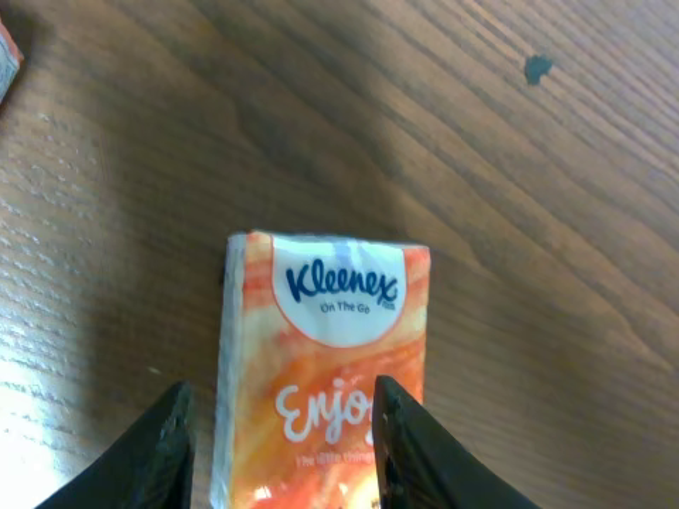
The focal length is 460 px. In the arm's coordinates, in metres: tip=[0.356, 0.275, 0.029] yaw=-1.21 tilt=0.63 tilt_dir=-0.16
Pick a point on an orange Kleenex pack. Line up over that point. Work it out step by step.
Orange Kleenex pack: at (321, 340)
Spot straight below the gripper: (264, 413)
Gap right in the image: about 0.014 m
Gap up in the image: about 0.016 m
Image right, in the arm's axes = (cos(yaw), sin(yaw)) = (cos(-1.21), sin(-1.21)) = (0.353, -0.936)
Image up, in the arm's axes = (-sin(yaw), cos(yaw)) = (0.936, 0.353)
Move = gap right * image right + gap up * image up = 0.014 * (0.353, -0.936) + 0.016 * (0.936, 0.353) = (0.020, -0.007) m
Target = tip + move = (0.356, 0.275) + (0.020, -0.007) = (0.376, 0.268) m
Distance to move = sqrt(0.020^2 + (-0.007)^2) = 0.021 m
Lined up already (within 0.02 m)? 0.021 >= 0.02, so no
